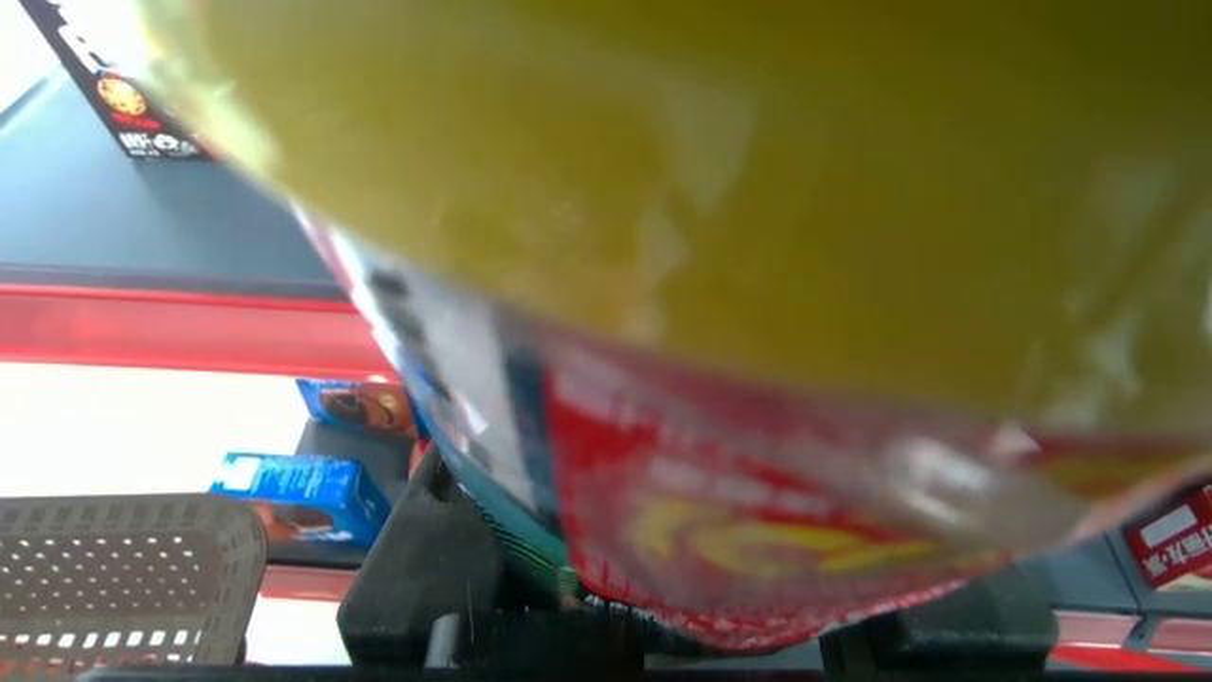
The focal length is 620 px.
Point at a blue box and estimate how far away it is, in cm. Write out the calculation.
Pixel: (317, 501)
Edges: (297, 538), (302, 455)
Size in pixels = √((302 - 297)² + (538 - 455)²) = 83 px
Real size ≈ 7.3 cm
Depth = focal length × real size / size in pixels = 620 × 7.3 / 83 = 54.5 cm
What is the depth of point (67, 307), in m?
0.272
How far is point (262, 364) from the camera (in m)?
0.281
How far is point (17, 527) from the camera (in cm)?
25.5
